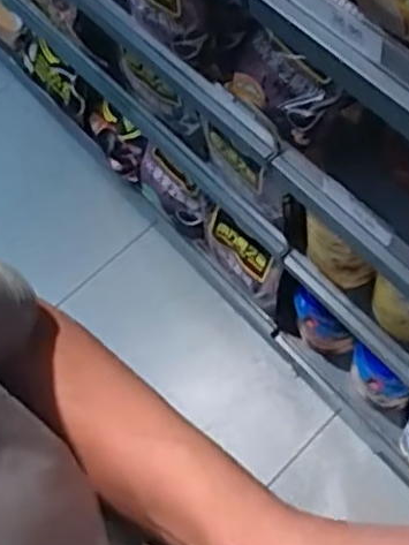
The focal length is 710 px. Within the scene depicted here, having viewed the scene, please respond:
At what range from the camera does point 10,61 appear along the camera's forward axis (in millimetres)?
1779

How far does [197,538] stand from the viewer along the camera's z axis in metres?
0.35

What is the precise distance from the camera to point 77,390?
0.40 meters

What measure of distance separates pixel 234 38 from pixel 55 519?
0.68 meters

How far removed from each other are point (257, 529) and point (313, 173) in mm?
545

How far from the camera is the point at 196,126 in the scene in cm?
113.5

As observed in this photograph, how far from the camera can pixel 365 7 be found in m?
0.55

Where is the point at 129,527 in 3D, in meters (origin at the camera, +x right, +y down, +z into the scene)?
(-0.037, 0.131, 0.401)

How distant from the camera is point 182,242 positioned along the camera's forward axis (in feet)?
5.21

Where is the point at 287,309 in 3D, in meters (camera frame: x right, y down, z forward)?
(0.157, 0.066, 1.341)

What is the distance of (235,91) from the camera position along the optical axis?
0.86 meters

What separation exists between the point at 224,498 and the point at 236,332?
118.7 centimetres

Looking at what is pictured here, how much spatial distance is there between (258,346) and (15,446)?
122.7 centimetres

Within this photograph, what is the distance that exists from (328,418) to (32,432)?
1.19m

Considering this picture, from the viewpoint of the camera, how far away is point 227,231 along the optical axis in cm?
129.4

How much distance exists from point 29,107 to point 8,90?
0.08 metres

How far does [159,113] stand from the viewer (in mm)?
1211

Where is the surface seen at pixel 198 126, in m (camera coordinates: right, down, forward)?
(-0.008, -0.235, 1.127)
